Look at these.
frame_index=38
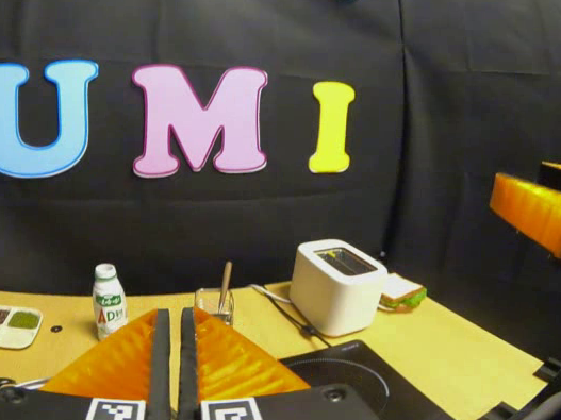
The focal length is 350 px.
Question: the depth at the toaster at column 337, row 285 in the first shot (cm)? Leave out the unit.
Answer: 62.0

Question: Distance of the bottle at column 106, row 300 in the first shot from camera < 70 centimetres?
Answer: Yes.

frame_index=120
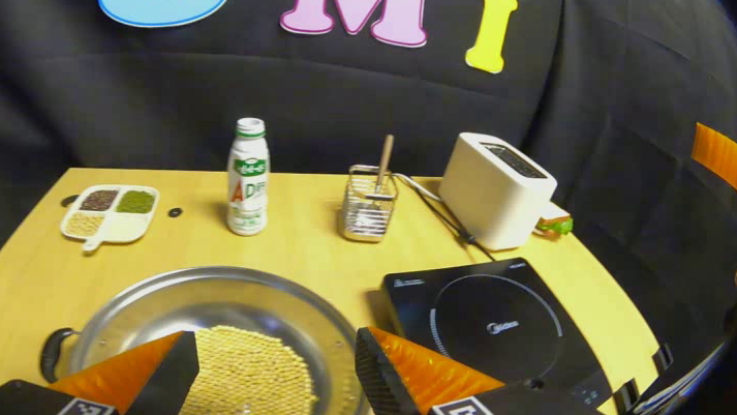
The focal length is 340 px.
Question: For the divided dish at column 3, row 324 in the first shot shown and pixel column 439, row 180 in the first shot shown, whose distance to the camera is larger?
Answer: pixel column 439, row 180 in the first shot shown

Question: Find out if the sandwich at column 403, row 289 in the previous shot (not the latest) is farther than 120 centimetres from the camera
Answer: No.

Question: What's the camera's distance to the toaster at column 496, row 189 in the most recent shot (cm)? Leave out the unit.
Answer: 55.5

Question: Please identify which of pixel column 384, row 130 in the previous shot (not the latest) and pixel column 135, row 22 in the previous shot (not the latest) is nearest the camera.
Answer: pixel column 135, row 22 in the previous shot (not the latest)

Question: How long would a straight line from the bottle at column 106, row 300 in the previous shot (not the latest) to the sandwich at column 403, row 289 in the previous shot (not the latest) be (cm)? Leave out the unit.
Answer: 60.4

